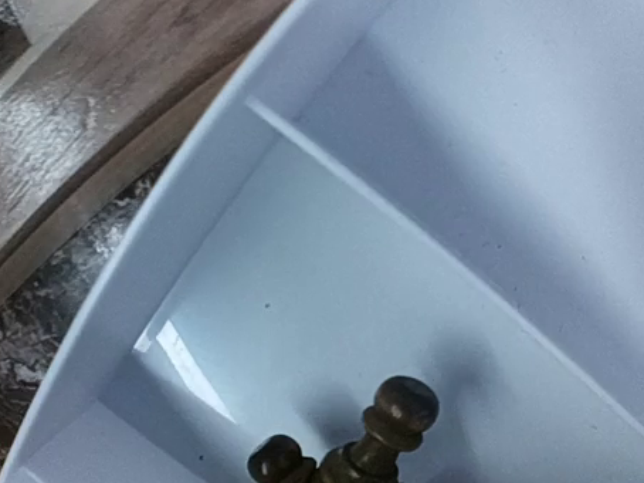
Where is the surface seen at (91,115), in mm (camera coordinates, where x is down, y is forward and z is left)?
(-21, 72, 38)

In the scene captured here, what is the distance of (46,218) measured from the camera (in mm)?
78

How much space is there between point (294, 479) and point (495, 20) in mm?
96

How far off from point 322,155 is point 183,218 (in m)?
0.024

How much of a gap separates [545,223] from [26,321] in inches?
4.85

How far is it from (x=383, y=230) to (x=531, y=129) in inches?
1.41

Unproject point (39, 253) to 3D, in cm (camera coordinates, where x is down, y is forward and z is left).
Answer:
(0.2, 9.4, 6.2)

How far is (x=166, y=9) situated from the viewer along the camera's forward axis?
0.069 m

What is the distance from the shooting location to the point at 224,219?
9.6cm

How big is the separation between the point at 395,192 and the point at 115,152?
0.052 metres

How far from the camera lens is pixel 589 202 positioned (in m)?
0.089

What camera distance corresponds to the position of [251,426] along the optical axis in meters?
0.103

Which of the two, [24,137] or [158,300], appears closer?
[24,137]

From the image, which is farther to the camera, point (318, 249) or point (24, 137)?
point (318, 249)

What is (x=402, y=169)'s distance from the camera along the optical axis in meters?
0.092

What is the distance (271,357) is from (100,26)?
7.2 cm

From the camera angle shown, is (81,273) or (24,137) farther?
(81,273)

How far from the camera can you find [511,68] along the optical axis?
87 mm

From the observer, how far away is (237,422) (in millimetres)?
103

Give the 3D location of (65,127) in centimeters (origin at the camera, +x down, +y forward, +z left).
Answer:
(-2.0, 7.3, 4.3)

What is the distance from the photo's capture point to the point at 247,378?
10.1 cm
